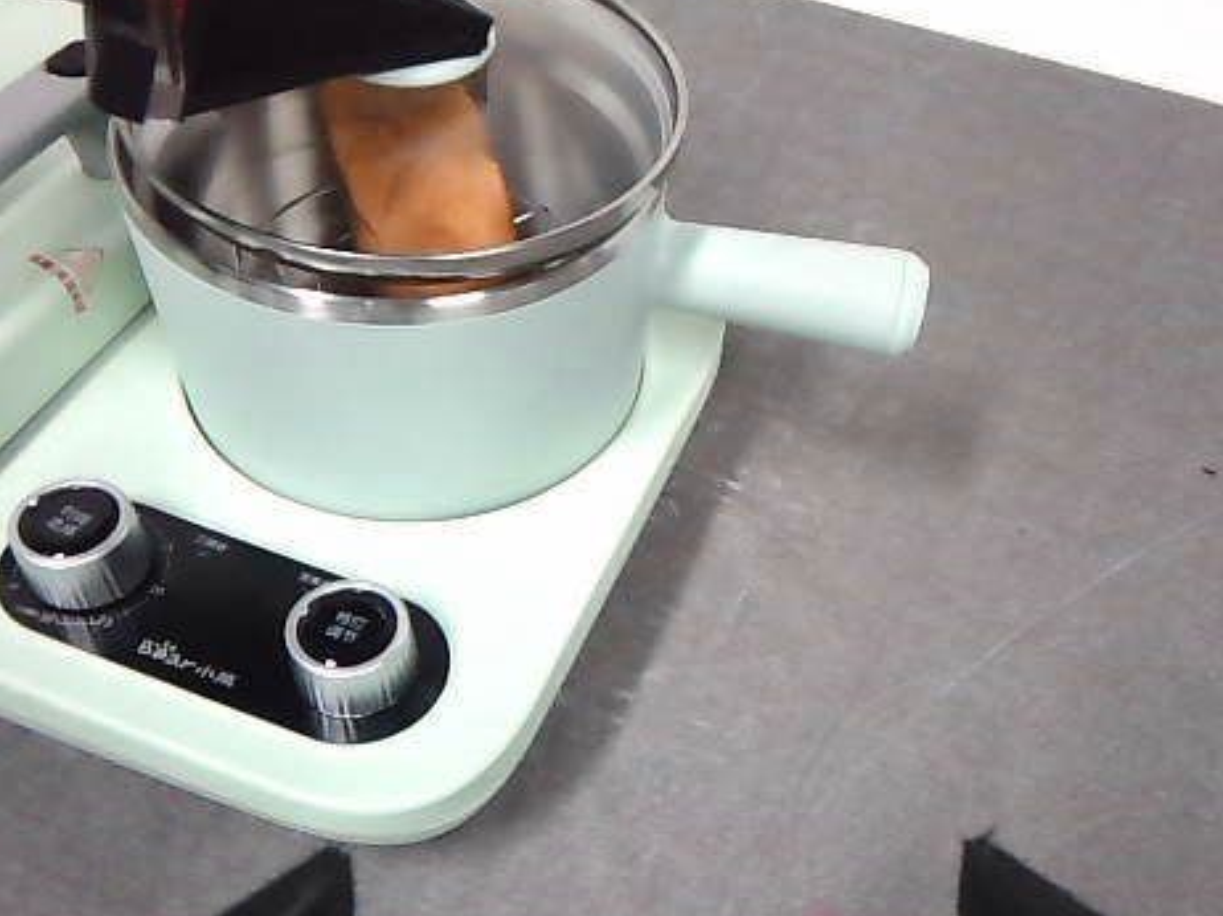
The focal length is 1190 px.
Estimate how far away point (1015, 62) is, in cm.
65.6
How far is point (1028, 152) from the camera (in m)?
0.606
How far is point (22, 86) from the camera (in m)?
0.360
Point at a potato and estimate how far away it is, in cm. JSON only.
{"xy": [416, 165], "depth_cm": 33.6}
